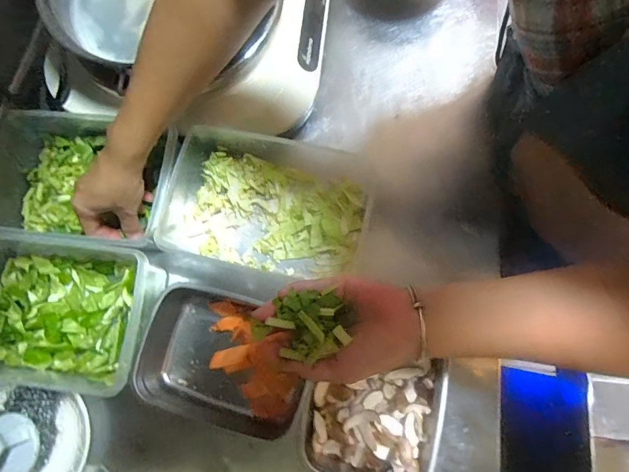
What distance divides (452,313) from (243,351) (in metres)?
0.25

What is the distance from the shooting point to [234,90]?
0.49m

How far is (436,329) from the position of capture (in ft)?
0.98

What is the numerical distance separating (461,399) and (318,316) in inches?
8.68

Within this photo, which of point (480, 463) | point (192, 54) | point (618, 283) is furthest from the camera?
point (480, 463)

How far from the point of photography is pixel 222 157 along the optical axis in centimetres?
50.4

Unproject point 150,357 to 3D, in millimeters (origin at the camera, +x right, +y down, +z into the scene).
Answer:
(-195, 145, 489)

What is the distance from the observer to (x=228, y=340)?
0.47m

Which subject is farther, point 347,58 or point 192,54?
point 347,58

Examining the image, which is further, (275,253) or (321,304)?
(275,253)

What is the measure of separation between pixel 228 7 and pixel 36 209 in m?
0.38

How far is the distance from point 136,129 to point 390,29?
0.38 m

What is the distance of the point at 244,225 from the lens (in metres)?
0.51

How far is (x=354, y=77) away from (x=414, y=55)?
8.4 centimetres

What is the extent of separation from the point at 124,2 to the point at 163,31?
0.25 metres

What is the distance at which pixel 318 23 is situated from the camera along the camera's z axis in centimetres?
51.3

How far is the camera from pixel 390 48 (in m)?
0.55

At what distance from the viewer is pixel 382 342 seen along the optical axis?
319 mm

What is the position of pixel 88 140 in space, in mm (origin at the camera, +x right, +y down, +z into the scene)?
(-285, -120, 515)

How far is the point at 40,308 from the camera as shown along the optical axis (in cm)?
48.0

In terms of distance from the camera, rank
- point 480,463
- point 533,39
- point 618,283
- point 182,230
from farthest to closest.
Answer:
point 182,230 > point 480,463 > point 618,283 > point 533,39

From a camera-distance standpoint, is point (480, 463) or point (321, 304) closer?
point (321, 304)

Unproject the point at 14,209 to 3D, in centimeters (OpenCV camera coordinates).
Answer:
(-38.4, -3.5, 52.4)
